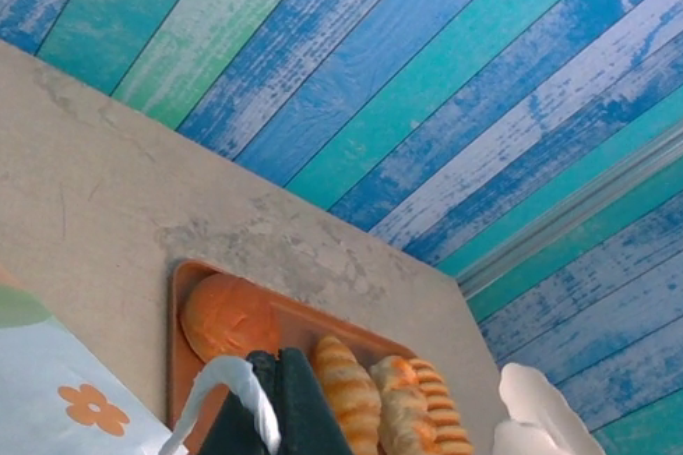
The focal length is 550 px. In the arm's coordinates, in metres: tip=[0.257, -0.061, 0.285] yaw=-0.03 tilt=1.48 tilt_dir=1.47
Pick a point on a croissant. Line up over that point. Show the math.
Croissant: at (349, 391)
Going straight down, the gripper lands: below the image
Error right in the image ≈ 0.278 m
Error up in the image ≈ 0.253 m
Image right, in the arm's axes = (cos(yaw), sin(yaw)) = (cos(-0.03), sin(-0.03)) = (1.000, -0.030)
Image up, in the arm's axes = (-sin(yaw), cos(yaw)) = (0.030, 1.000)
Move = error right · image right + error up · image up = 0.278 · (1.000, -0.030) + 0.253 · (0.030, 1.000) = (0.286, 0.245) m
Goal = tip + move = (0.257, -0.061) + (0.286, 0.245) = (0.543, 0.184) m
Length of the move = √(0.286² + 0.245²) = 0.377 m
Lined up to begin with (within 0.02 m)? 0.377 ≥ 0.02, so no
